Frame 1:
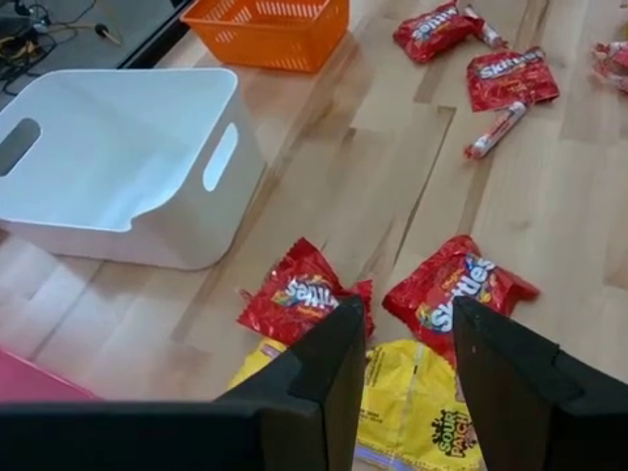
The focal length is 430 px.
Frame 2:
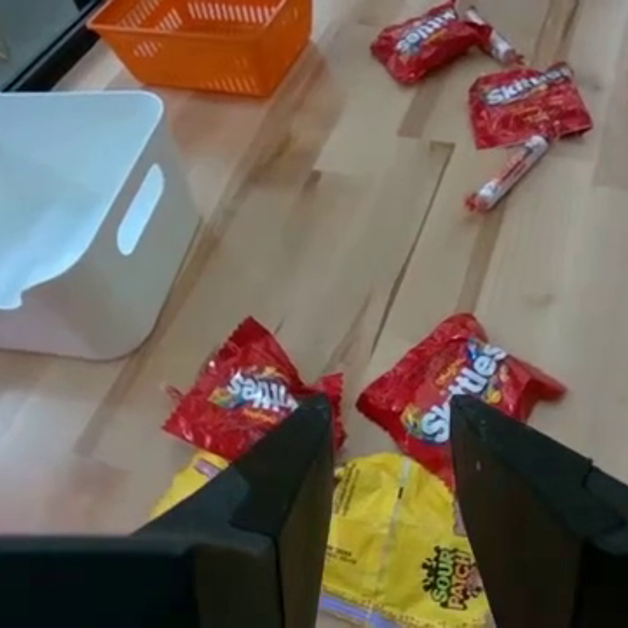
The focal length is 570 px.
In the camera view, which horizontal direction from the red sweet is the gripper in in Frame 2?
left
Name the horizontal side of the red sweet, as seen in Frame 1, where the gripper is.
left
